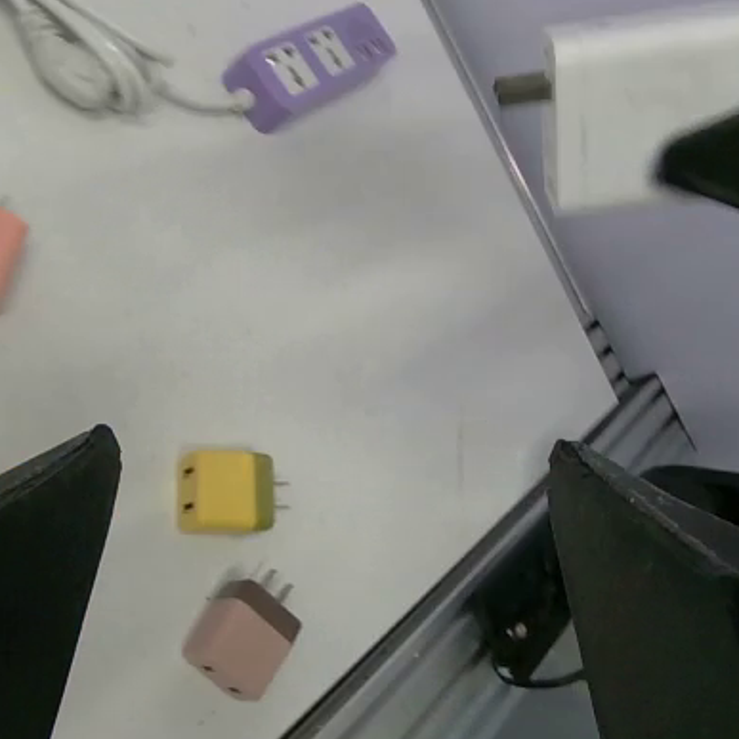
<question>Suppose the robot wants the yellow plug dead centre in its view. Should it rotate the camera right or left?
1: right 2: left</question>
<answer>2</answer>
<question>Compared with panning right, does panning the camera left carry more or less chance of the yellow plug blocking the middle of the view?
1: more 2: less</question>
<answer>1</answer>
